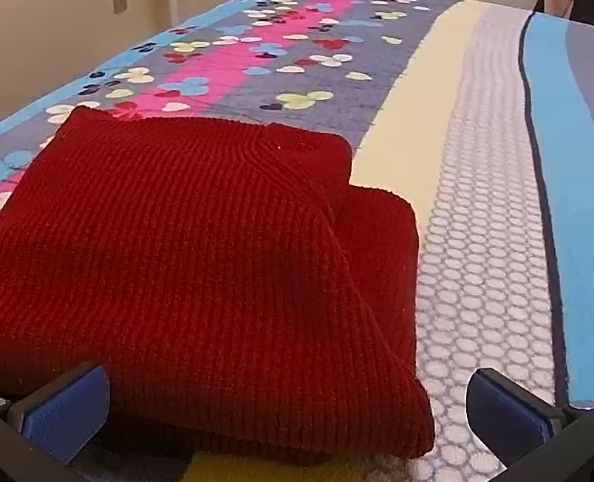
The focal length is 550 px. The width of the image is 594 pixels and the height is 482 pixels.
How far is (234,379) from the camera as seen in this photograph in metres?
0.239

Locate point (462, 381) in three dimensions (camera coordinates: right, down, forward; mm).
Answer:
(98, 84, 313)

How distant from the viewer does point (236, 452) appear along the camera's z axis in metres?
0.268

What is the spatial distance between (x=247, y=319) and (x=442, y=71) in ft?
2.291

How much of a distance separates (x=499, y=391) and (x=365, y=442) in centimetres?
13.8

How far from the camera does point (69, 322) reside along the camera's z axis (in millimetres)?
252

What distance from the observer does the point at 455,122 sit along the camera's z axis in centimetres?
65.7

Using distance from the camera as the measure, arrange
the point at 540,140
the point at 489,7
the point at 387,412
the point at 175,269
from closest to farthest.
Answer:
1. the point at 387,412
2. the point at 175,269
3. the point at 540,140
4. the point at 489,7

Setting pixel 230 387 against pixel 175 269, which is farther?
pixel 175 269

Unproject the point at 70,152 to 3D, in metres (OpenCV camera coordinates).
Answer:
(-0.167, -0.066, 0.382)

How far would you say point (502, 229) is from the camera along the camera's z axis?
1.506ft

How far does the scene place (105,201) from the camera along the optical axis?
31.9 cm

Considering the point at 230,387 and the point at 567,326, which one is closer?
the point at 230,387

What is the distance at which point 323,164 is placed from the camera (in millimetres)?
378

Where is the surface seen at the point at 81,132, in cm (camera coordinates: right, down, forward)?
(-17.2, -8.7, 41.4)

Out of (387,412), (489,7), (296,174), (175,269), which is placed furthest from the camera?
(489,7)

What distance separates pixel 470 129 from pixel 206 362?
1.665 ft

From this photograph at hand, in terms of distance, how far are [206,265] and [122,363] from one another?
7.1cm

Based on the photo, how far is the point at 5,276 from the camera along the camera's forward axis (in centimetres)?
27.4

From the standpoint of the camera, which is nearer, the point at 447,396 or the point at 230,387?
the point at 230,387

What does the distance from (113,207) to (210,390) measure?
137 millimetres

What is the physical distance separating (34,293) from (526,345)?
0.300m

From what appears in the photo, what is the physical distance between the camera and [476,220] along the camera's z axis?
471 millimetres
